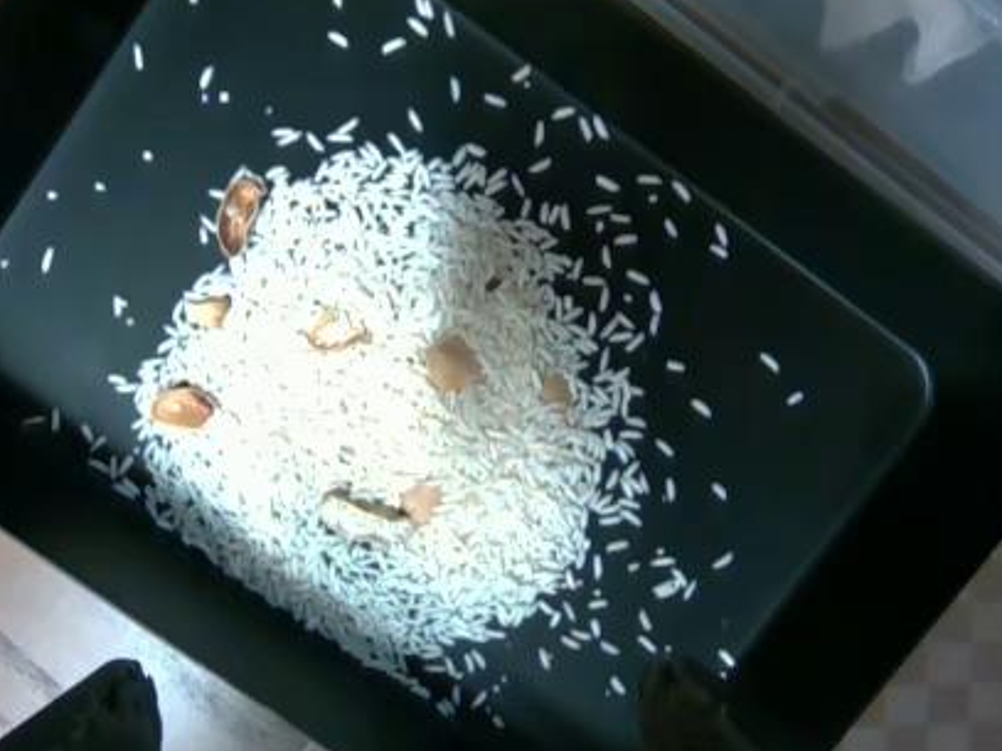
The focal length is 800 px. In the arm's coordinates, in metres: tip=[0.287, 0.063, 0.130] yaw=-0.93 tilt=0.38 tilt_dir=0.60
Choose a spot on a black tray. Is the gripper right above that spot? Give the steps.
Black tray: pixel (882, 476)
Spot straight below the gripper: (383, 497)
Offset right in the picture ~ 0.146 m
Offset up in the picture ~ 0.006 m
Picture right, in the arm's axes = (cos(yaw), sin(yaw)) = (cos(-0.93), sin(-0.93)) = (0.598, -0.802)
Picture up, in the arm's axes = (-sin(yaw), cos(yaw)) = (0.802, 0.598)
Move = offset right * picture right + offset up * picture up = 0.146 * (0.598, -0.802) + 0.006 * (0.802, 0.598) = (0.092, -0.114) m
Target = tip + move = (0.287, 0.063) + (0.092, -0.114) = (0.379, -0.051) m
Length of the move = sqrt(0.092**2 + (-0.114)**2) = 0.146 m
Lined up (within 0.02 m)? 0.146 >= 0.02, so no
